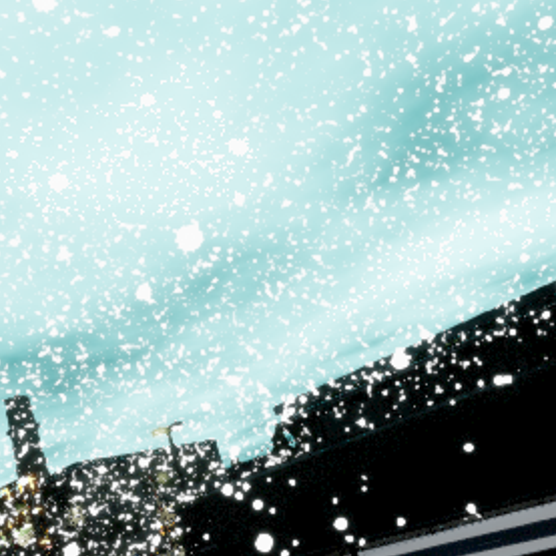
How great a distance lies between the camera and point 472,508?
31.8 ft

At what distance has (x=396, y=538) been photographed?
2415 centimetres

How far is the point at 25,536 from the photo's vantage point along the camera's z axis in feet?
244

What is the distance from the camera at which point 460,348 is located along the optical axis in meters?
45.0

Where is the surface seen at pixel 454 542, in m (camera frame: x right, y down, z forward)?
(5.10, 7.77, 17.92)

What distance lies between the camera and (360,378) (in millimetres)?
50177

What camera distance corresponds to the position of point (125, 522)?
2999 inches

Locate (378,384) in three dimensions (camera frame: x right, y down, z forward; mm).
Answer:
(7635, 8454, 48407)

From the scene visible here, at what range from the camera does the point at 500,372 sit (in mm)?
36649

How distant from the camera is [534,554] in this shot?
13.0 metres

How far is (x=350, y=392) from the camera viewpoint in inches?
1962
